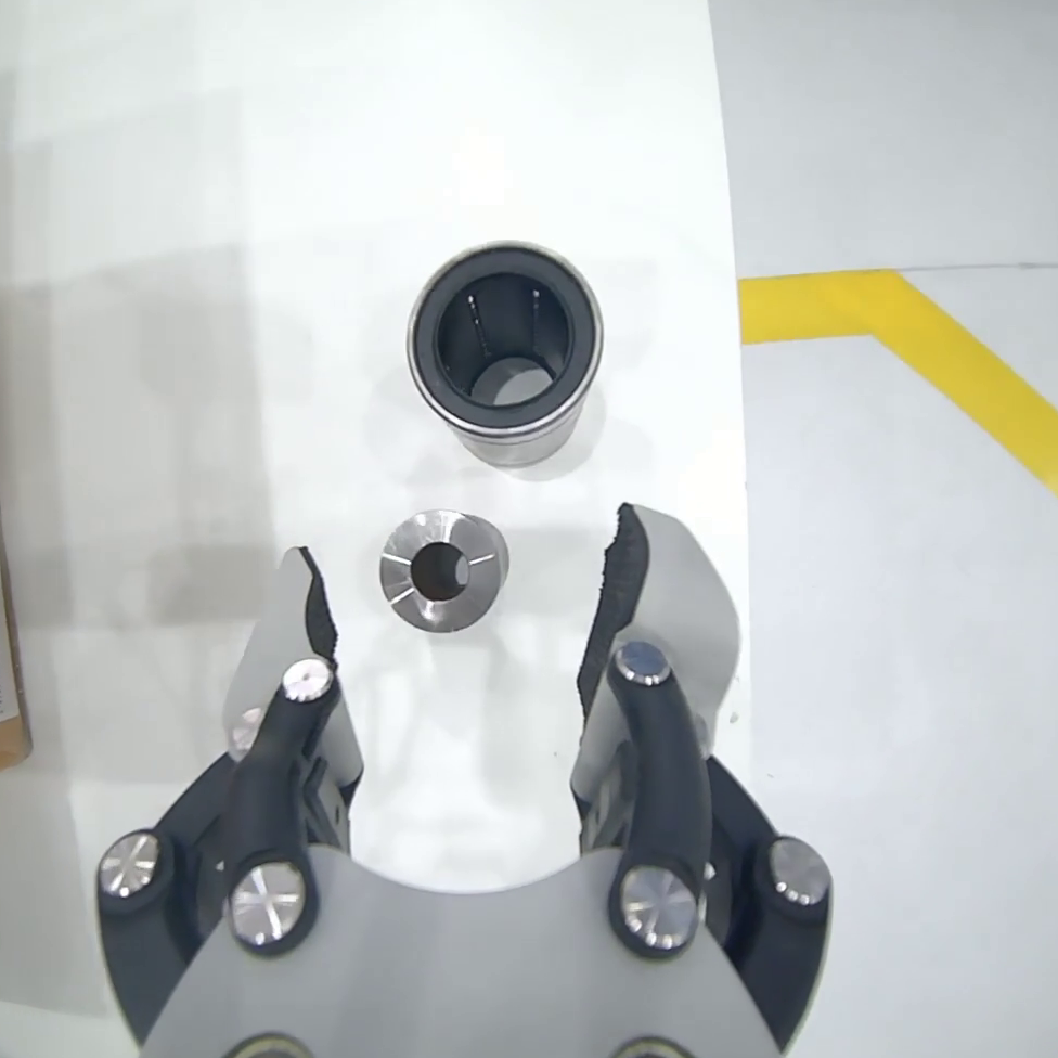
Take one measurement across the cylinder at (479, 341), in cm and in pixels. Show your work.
True span ≈ 5.1 cm
Edge pixels: (411, 316), (590, 384)
Span in the image = √((590 - 411)² + (384 - 316)²) = 191 px
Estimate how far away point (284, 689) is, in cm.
8.7
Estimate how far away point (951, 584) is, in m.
0.71
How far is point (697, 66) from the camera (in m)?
0.18
